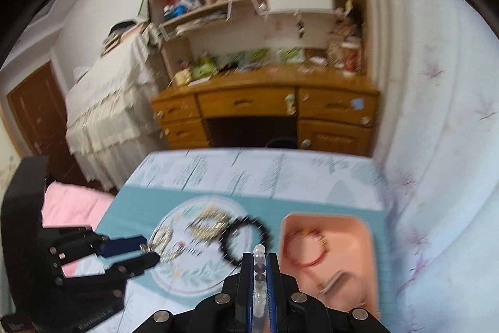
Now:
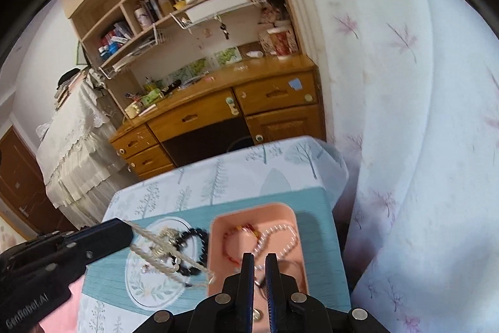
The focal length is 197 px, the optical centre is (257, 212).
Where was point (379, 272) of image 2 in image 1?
[403, 303]
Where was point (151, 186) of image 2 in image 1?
[197, 159]
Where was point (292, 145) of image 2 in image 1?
[359, 164]
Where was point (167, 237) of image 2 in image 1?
[215, 219]
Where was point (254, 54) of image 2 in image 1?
[318, 61]
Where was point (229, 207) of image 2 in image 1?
[292, 206]
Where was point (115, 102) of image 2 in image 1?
[164, 64]
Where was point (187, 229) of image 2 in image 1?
[242, 216]
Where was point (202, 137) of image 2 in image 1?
[249, 125]
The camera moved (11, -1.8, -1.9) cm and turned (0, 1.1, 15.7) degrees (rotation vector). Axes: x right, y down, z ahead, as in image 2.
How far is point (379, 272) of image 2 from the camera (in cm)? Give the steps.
Match in image 1: (403, 303)
Lens distortion: too large to triangulate
Depth by eye ≈ 32.9 cm
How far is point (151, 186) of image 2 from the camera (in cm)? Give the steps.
Match in image 1: (197, 159)
Lens distortion: too large to triangulate
Depth by eye ≈ 52.5 cm
